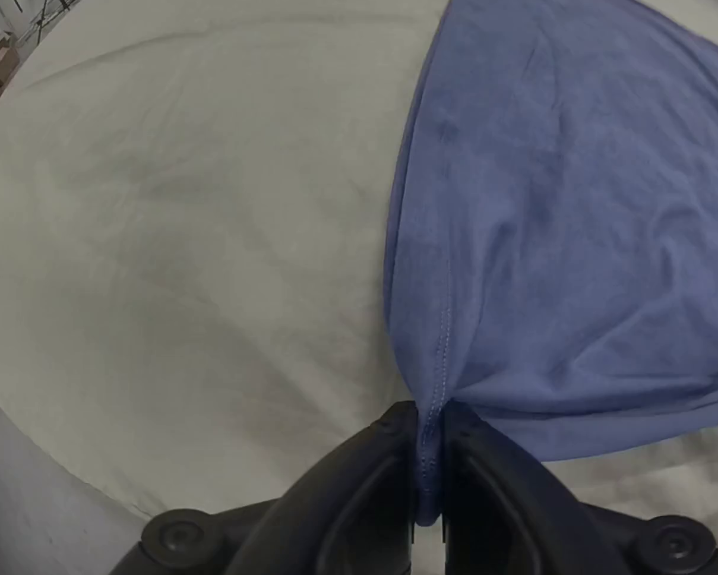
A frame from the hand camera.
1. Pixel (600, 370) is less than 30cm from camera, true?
yep
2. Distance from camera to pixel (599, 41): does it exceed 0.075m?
yep
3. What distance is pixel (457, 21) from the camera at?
around 19.1cm
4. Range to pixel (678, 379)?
around 12.1cm
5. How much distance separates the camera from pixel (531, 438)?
around 12.8cm
